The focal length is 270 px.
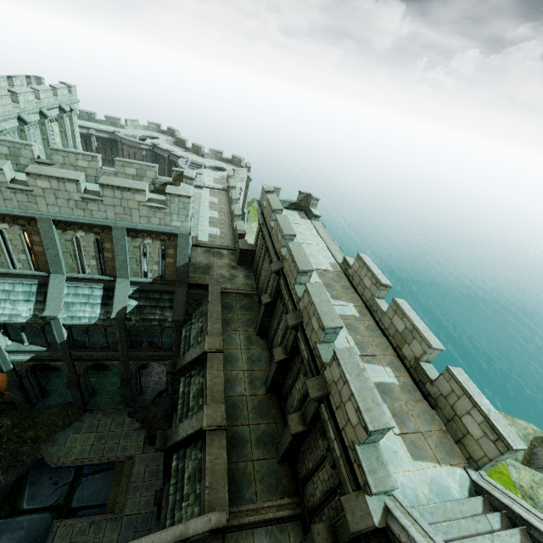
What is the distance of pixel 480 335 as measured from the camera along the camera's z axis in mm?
57719

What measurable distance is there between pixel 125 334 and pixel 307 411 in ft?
41.0

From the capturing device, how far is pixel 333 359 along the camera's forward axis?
7809 mm

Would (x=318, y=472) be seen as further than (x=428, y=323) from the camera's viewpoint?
No

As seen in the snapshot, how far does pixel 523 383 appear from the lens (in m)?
52.2

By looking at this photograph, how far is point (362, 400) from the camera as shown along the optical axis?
258 inches

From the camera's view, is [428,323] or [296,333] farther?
[428,323]

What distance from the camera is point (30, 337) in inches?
690

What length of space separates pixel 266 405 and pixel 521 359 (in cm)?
7015

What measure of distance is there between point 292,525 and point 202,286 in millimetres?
12230

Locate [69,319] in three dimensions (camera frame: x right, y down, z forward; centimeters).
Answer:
(-1138, 270, 1527)

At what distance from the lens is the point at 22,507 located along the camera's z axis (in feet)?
50.2

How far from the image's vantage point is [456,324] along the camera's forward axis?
193 ft

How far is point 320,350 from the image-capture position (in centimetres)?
863

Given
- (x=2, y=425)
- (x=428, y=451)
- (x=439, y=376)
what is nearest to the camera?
(x=428, y=451)

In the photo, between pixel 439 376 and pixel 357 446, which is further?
pixel 439 376

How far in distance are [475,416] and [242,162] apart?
41443 mm

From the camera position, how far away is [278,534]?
895 cm

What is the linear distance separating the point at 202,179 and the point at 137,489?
29.8m

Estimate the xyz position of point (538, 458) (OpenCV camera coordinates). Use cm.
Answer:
(1267, 888, 1289)

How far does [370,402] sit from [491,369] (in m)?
64.8

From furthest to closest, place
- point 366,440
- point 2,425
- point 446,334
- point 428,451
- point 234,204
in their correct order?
point 446,334 > point 234,204 > point 2,425 > point 428,451 > point 366,440

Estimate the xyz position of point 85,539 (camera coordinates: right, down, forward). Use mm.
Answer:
(-10053, 14450, 14656)
